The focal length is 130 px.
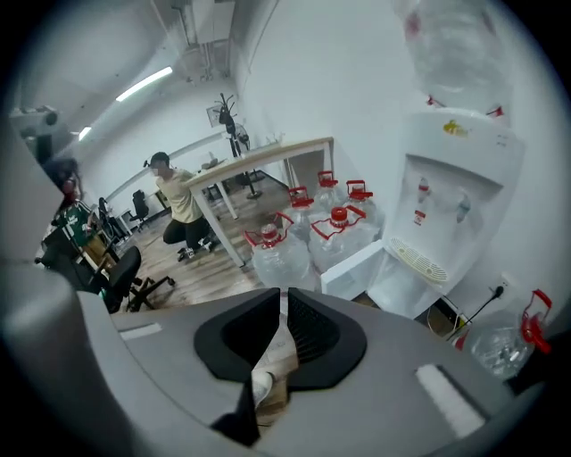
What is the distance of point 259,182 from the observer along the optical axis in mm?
2960

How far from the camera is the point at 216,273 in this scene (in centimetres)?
107.1

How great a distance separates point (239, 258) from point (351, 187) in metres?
0.96

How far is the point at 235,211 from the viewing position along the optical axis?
2.01 metres

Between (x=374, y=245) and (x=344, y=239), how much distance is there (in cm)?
12.8

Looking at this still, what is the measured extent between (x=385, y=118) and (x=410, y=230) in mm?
526

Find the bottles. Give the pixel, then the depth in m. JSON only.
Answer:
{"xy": [307, 236], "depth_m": 0.637}

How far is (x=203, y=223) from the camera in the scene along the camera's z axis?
60.81 inches

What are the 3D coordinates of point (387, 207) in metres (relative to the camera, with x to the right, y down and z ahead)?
(0.580, -0.093, 0.655)

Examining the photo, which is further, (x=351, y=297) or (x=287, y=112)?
(x=287, y=112)

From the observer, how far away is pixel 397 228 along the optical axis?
0.39 metres

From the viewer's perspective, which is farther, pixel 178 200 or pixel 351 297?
pixel 178 200

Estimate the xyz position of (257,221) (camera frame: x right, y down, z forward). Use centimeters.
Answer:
(-34.9, -2.6, 162.3)

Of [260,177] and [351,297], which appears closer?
[351,297]

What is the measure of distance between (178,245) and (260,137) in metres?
2.38

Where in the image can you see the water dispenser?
(450, 193)

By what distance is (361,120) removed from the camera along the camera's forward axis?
56.6cm

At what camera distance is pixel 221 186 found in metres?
1.57

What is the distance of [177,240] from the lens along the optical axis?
1389mm
